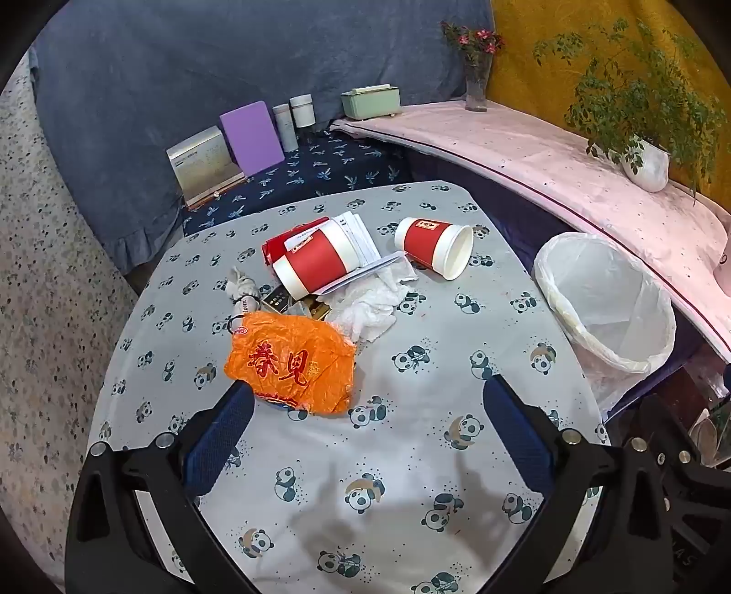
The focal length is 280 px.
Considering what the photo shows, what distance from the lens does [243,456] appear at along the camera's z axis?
0.743 ft

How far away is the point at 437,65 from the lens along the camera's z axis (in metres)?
0.903

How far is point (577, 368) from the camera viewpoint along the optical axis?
234 millimetres

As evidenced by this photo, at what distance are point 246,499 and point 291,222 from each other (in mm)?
446

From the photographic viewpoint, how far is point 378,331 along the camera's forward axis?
30.4 cm

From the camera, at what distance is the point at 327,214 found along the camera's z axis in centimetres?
49.7

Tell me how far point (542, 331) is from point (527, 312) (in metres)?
0.032

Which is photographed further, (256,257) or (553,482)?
(256,257)

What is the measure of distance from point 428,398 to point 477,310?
0.394 feet

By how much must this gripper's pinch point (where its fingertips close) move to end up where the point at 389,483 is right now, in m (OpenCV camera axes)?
(0.019, 0.123, 0.069)

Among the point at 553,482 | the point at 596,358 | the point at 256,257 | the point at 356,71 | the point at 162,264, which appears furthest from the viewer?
the point at 356,71

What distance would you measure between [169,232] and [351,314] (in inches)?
36.14

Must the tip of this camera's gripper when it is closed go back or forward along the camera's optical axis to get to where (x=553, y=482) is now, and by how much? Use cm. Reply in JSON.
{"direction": "back", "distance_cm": 8.0}

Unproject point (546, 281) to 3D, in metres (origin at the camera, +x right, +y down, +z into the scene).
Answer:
(0.224, -0.019, 0.299)

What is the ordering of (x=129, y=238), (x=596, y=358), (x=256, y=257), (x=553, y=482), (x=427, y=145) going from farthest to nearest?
(x=129, y=238)
(x=427, y=145)
(x=256, y=257)
(x=596, y=358)
(x=553, y=482)

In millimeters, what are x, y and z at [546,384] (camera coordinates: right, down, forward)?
(181, 88, 232)

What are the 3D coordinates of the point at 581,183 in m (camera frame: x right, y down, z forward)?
(0.469, -0.246, 0.444)

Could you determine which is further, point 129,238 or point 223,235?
point 129,238

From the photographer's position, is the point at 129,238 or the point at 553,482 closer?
the point at 553,482

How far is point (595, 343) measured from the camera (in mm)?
233

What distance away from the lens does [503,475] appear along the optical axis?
0.607 feet

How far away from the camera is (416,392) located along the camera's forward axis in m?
0.255

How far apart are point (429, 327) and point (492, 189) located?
0.561 m

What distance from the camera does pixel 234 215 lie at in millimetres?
638

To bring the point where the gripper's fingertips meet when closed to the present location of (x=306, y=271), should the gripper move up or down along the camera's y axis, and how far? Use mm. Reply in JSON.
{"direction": "up", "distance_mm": 62}

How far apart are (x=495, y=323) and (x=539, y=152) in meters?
0.578

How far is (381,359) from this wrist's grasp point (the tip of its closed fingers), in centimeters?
15.9
